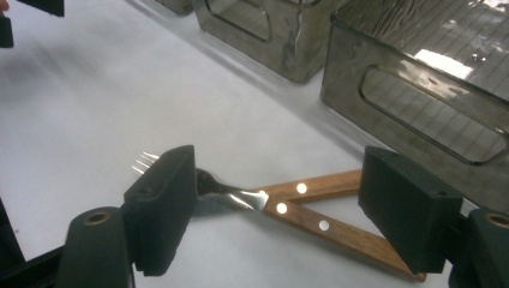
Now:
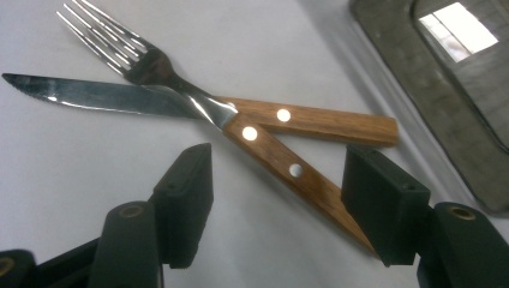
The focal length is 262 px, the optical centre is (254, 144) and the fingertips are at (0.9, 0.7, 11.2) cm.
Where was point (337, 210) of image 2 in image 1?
[368, 247]
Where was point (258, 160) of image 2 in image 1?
[294, 226]
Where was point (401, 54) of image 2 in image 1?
[369, 120]
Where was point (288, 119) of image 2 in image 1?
[306, 190]
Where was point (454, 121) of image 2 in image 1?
[430, 155]
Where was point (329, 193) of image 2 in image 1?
[356, 236]
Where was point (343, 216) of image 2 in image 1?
[374, 251]
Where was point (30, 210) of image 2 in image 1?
out of view
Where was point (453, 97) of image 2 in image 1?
[419, 139]
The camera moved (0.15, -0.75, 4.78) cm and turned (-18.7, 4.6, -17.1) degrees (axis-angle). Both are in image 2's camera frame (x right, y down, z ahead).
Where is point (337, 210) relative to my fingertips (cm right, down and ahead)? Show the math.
Match in image 1: (368, 247)
Lens distortion: small
With the camera's turn undone = (368, 247) rotated by (18.7, -4.6, 17.1) degrees = (316, 179)
Shift in y = 179 − 210 = -31 px
Pixels from centre = 179 − 144 = 35 px
Depth = (focal length × move down − pixels from centre × move ahead) ÷ shift = (262 × (-0.75) − 35 × 4.78) ÷ (-31) = (-196.5 − 167.3) ÷ (-31) = -363.8 ÷ (-31) = 11.7 cm
Right of the camera = (x − centre x) × depth ÷ focal length = (337 − 254) × 11.7 ÷ 262 = 3.7 cm
Down from the camera = (y − centre y) × depth ÷ focal length = (210 − 144) × 11.7 ÷ 262 = 2.9 cm
Offset = (right, down, depth) − fingertips = (3.7, 2.9, 11.7) − (0.9, 0.7, 11.2) = (2.8, 2.2, 0.5) cm
Would the fingertips close on that exact spot? no
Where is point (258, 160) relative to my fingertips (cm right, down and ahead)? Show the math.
Match in image 1: (294, 226)
Lens distortion: small
With the camera's turn undone = (294, 226) rotated by (18.7, -4.6, 17.1) degrees = (259, 143)
Shift in y = 143 − 160 = -17 px
Pixels from centre = 143 − 144 = -1 px
Depth = (focal length × move down − pixels from centre × move ahead) ÷ shift = (262 × (-0.75) − (-1) × 4.78) ÷ (-17) = (-196.5 − (-4.78)) ÷ (-17) = -191.72 ÷ (-17) = 11.3 cm
Right of the camera = (x − centre x) × depth ÷ focal length = (258 − 254) × 11.3 ÷ 262 = 0.2 cm
Down from the camera = (y − centre y) × depth ÷ focal length = (160 − 144) × 11.3 ÷ 262 = 0.7 cm
Offset = (right, down, depth) − fingertips = (0.2, 0.7, 11.3) − (0.9, 0.7, 11.2) = (-0.7, 0.0, 0.1) cm
Would the fingertips close on that exact spot? yes
